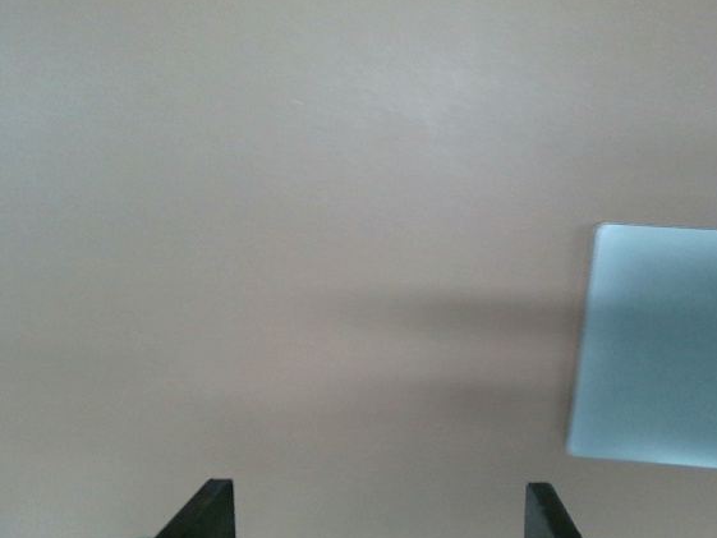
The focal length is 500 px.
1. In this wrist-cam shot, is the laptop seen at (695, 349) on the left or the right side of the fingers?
right
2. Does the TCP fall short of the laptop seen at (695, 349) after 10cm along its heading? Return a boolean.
true
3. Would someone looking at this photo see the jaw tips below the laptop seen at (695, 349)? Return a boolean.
true
